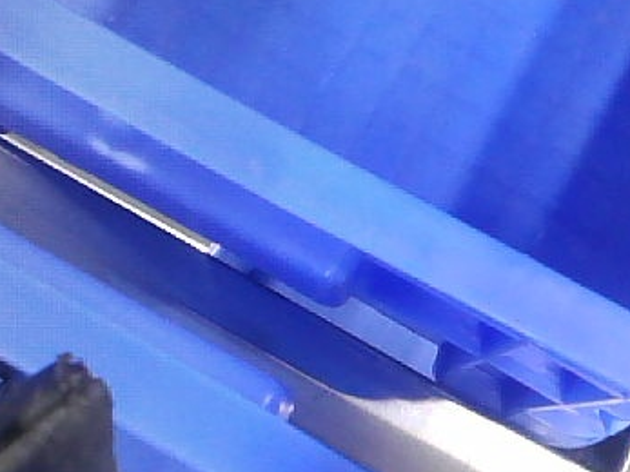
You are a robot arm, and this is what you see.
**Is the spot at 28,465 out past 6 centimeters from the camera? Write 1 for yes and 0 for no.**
1

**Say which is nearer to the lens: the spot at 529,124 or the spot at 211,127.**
spot at 211,127

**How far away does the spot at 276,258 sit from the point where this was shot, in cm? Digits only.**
19.7

